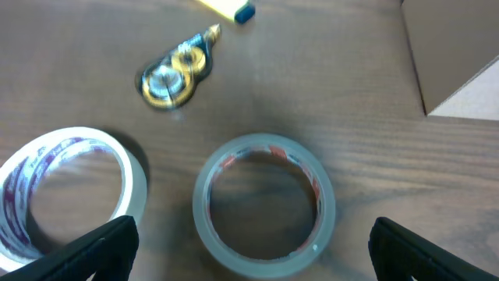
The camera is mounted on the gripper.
Q1. How far is the cardboard box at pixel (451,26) in front of your fingers, counting only the gripper's forward direction?
A1. 13.0 cm

Q2. How far vertically does the cardboard box sit from the gripper's forward line, in the gripper's own frame?
A2. Up: 6.7 cm

Q3. lateral offset of the cardboard box from the end effector's fingertips.
A3. Right: 14.5 cm

Q4. For the white tape roll at pixel (66,143), what's the left/right correction for the gripper?
A4. Left: 13.2 cm

Q5. Project the fingertip-to-white tape roll at pixel (66,143) vector onto the approach axis: how long is it?
A5. 8.9 cm

